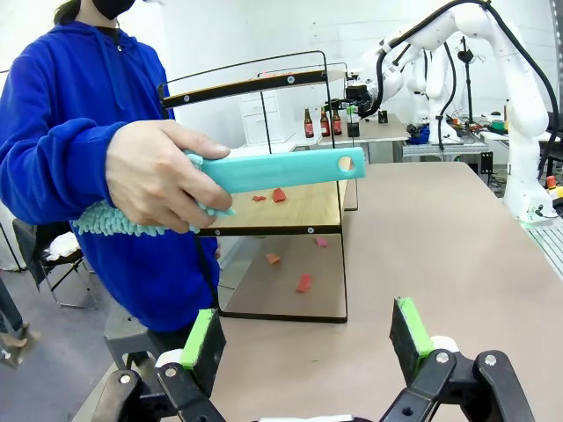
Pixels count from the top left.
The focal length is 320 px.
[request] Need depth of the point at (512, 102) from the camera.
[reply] Approximately 72.5 centimeters.
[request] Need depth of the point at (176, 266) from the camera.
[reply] Approximately 64.4 centimeters.
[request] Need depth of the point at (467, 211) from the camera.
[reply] Approximately 69.3 centimeters.
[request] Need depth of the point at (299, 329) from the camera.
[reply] Approximately 44.7 centimeters.
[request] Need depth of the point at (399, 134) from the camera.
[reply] Approximately 208.2 centimeters.
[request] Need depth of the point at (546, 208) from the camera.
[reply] Approximately 80.8 centimeters.
